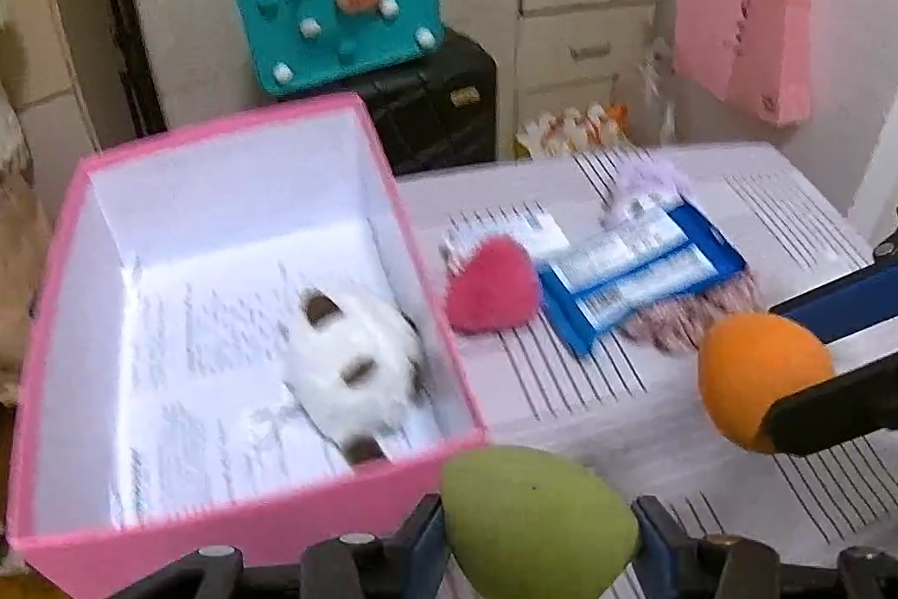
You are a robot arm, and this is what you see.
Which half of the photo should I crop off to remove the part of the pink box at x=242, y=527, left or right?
left
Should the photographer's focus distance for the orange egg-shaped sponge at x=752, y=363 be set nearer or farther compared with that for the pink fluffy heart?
nearer
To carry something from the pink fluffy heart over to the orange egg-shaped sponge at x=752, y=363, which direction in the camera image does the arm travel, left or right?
right
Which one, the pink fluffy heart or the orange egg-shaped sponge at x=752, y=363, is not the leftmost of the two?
the orange egg-shaped sponge
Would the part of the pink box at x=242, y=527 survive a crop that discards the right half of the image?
yes
